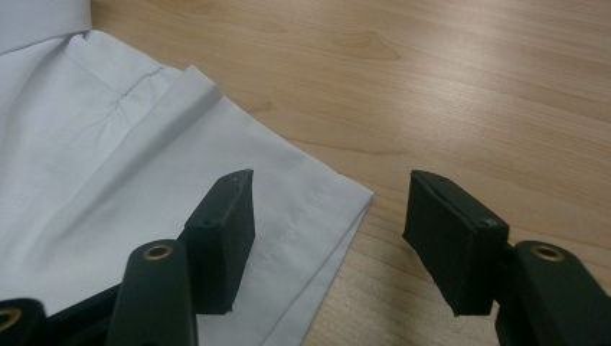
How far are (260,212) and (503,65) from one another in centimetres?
15.1

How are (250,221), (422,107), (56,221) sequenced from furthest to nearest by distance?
(422,107) > (56,221) > (250,221)

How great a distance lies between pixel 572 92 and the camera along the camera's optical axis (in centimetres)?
15.5

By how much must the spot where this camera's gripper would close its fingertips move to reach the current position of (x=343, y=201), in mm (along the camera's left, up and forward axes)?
(-6, -4, 8)

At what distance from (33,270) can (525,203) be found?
0.179 metres

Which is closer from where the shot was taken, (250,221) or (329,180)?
(250,221)

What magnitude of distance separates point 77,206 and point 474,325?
145 millimetres

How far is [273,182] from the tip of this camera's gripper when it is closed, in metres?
0.025

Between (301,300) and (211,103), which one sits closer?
(301,300)

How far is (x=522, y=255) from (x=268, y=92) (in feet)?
0.407

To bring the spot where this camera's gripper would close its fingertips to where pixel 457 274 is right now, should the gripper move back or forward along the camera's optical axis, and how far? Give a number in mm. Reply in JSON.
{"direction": "back", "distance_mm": 44}

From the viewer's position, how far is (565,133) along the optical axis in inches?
5.52

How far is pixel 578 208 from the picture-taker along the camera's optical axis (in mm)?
119

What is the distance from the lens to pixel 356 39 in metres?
0.179

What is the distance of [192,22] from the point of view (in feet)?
0.618

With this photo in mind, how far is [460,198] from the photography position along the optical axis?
7.5 cm

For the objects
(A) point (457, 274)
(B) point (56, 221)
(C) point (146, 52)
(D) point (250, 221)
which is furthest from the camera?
(C) point (146, 52)

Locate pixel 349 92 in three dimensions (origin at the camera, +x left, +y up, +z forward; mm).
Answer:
(-22, 39, 154)

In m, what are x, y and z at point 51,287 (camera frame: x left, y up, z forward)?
(0.083, -0.038, 0.102)

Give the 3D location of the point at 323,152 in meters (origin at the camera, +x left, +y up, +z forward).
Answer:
(-0.008, 0.009, 0.134)

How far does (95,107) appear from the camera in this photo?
147 mm

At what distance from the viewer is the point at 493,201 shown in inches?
4.76

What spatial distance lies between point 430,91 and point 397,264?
92 mm

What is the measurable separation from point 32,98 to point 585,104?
26.6 cm

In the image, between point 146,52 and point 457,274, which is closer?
point 457,274

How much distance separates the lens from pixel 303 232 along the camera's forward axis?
113 mm

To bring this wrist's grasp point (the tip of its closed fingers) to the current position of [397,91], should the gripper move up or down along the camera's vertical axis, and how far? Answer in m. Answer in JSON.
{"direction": "up", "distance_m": 0.047}
